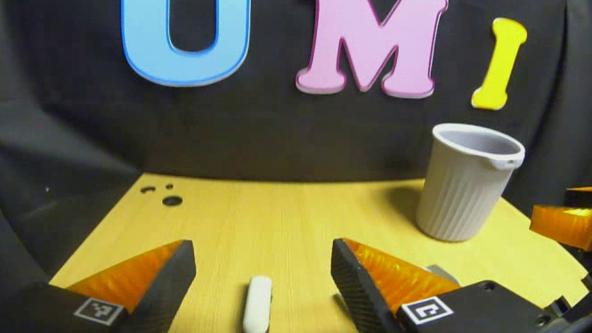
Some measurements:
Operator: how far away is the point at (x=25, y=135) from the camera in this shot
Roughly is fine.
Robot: 55 centimeters
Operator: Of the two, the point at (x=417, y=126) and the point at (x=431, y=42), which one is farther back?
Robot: The point at (x=417, y=126)
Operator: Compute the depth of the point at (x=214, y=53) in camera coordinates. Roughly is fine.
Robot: 58 centimeters
